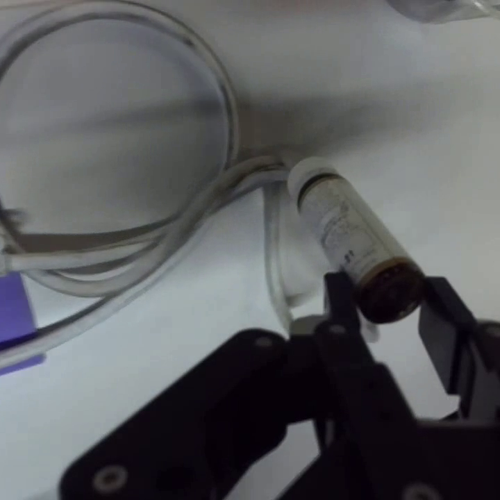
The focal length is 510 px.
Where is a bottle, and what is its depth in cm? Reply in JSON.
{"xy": [357, 242], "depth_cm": 17.5}
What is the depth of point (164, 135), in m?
0.276
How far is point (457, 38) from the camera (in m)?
0.363
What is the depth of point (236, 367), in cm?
11.0
